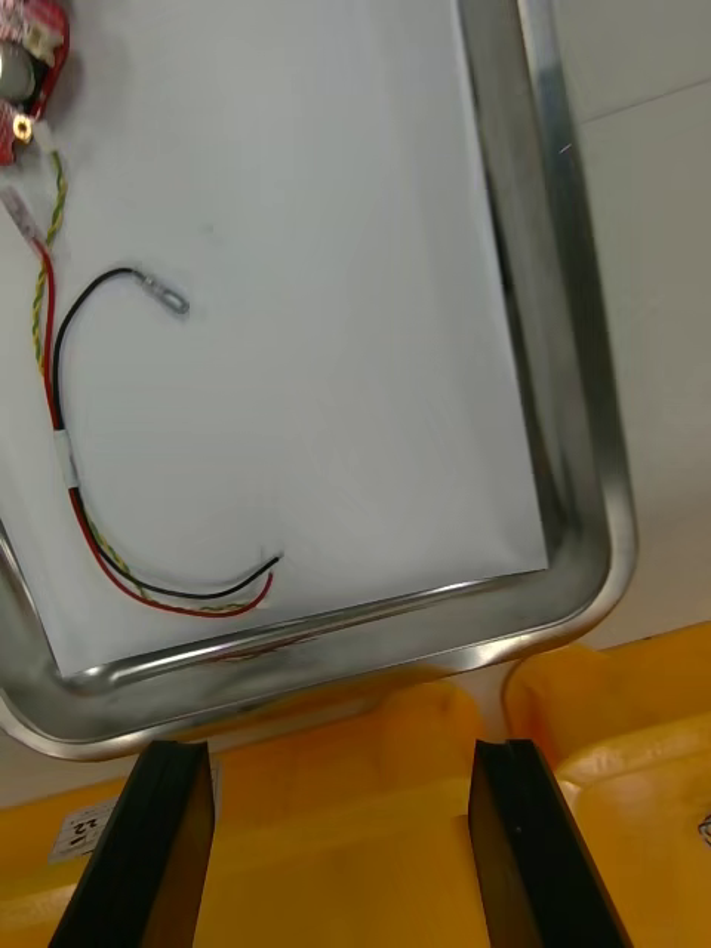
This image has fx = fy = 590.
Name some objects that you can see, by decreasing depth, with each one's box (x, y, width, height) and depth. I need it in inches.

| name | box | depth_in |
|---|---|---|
| wire harness | [31, 150, 252, 469] | 9.7 |
| white paper sheet | [0, 0, 547, 672] | 8.8 |
| yellow plastic bin | [0, 683, 489, 265] | 7.9 |
| yellow plastic bin | [504, 625, 207, 323] | 7.8 |
| metal tray | [0, 0, 635, 760] | 7.5 |

